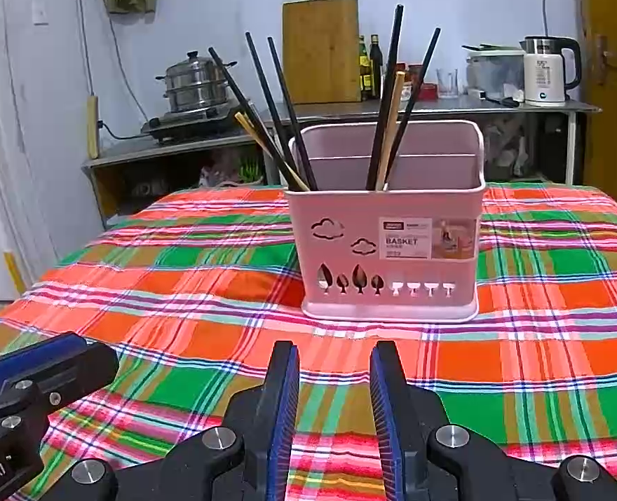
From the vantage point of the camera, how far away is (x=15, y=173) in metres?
1.19

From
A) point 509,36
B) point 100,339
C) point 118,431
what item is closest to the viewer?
point 118,431

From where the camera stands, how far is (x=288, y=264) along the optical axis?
435 mm

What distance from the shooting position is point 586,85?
1257 millimetres

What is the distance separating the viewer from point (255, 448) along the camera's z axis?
7.7 cm

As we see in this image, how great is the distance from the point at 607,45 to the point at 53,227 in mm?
2100

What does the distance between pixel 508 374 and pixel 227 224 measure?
399 mm

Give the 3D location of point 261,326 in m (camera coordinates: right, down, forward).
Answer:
(-0.038, 0.063, 0.350)

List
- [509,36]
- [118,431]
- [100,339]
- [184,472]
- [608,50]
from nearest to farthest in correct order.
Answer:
[184,472] < [118,431] < [100,339] < [608,50] < [509,36]

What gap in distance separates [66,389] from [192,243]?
38.3 cm

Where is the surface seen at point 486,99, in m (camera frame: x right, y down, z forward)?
(0.663, -0.566, 1.448)

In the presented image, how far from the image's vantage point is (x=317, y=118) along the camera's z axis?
134.2cm

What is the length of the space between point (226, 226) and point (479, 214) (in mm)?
345

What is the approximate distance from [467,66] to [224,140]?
3.335 ft

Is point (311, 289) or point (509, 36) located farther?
point (509, 36)

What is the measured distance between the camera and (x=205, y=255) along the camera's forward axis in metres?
0.48

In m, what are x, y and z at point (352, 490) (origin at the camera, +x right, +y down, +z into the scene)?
(0.022, 0.128, 0.204)

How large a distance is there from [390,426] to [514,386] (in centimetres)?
20.7

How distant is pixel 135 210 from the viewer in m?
1.63

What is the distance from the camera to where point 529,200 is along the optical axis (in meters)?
0.56

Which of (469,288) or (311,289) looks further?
(311,289)

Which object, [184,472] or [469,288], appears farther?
[469,288]

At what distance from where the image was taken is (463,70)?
1.61 m
